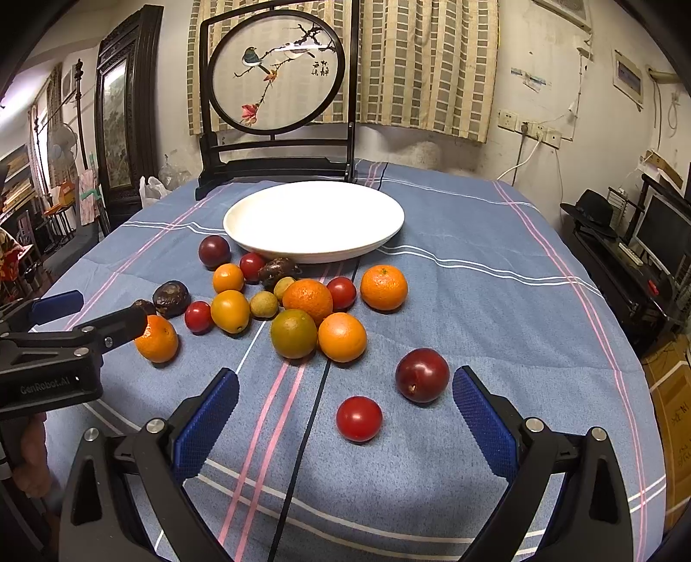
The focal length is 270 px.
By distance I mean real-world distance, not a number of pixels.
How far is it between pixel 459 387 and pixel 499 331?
0.552 ft

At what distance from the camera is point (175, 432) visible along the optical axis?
61 mm

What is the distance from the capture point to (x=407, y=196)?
0.512 metres

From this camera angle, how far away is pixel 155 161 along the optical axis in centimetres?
119.1

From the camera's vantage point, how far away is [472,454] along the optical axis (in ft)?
0.485

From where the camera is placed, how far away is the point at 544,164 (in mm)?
890

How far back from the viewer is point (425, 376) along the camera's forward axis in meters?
0.169

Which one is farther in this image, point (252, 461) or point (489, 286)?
point (489, 286)

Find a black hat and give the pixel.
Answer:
(594,208)

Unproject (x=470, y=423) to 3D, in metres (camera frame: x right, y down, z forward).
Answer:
(0.049, 0.052, 0.089)

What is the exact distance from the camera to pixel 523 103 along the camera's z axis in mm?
761

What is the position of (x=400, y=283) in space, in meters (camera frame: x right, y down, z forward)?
(0.050, -0.010, 0.245)

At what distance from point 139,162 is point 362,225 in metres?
1.575

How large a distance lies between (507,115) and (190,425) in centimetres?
136.9

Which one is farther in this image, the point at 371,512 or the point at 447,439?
the point at 447,439

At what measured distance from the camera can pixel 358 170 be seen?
625 mm

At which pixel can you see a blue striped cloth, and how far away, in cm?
[475,303], 27.0 cm

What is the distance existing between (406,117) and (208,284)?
1.030 metres

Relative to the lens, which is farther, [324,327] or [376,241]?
[376,241]
